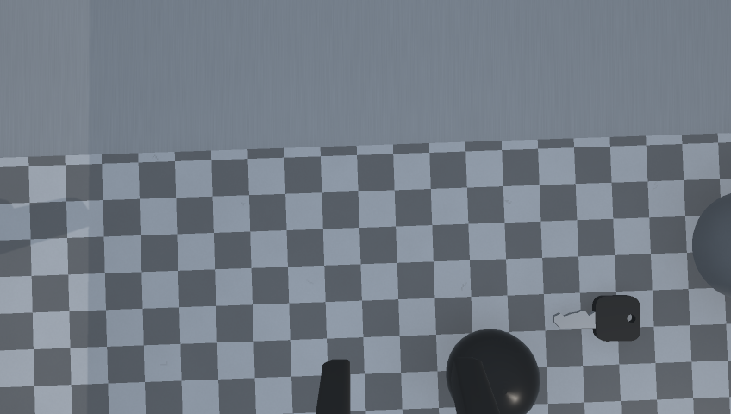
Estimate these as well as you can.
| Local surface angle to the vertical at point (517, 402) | 68 degrees |
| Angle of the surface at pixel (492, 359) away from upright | 53 degrees |
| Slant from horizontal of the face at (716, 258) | 90 degrees |
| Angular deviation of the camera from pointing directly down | 1 degree |
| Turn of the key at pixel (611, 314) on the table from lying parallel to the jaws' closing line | 0 degrees |
